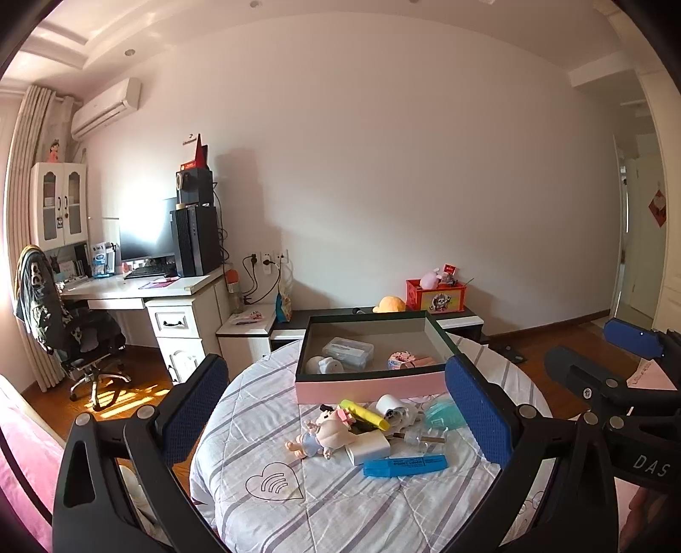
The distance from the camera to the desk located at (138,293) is 1.060 metres.
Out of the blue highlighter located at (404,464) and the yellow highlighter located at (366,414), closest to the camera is the blue highlighter.
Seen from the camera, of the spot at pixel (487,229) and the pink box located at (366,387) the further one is the spot at pixel (487,229).
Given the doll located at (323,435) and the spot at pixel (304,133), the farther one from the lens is the spot at pixel (304,133).
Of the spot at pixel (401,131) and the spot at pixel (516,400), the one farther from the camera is the spot at pixel (401,131).
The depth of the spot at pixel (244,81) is 1.310 metres.
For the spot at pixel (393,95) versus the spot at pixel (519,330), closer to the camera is the spot at pixel (393,95).
